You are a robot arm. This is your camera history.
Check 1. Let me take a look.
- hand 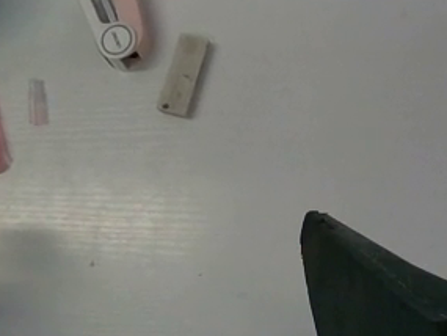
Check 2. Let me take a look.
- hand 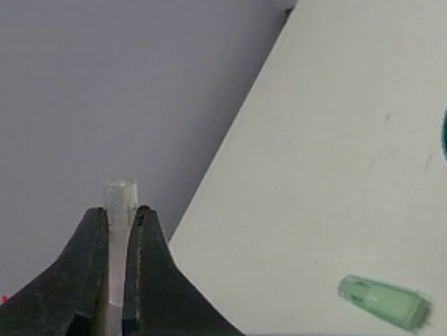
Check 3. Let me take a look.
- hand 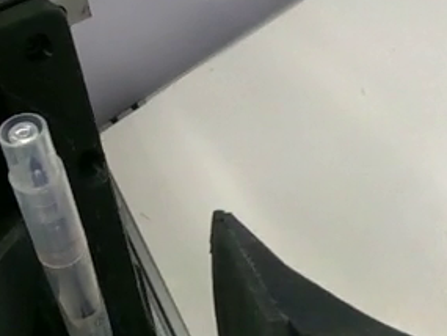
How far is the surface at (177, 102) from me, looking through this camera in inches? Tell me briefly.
The depth is 27.1 in.
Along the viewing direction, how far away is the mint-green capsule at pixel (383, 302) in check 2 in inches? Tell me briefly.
19.2 in from the camera.
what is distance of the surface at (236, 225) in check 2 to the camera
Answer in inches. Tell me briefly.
Around 28.8 in.
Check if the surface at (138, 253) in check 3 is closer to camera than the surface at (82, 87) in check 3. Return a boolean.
false
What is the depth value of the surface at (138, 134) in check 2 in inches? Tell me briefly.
It's roughly 34.5 in from the lens.
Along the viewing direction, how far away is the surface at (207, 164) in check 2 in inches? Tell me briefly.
The depth is 36.9 in.
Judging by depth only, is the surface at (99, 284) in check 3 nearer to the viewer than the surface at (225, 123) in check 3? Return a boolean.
true
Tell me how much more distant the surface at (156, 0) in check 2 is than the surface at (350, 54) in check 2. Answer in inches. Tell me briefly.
Around 5.8 in deeper.
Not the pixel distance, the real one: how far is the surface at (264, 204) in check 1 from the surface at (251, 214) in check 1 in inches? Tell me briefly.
0.4 in
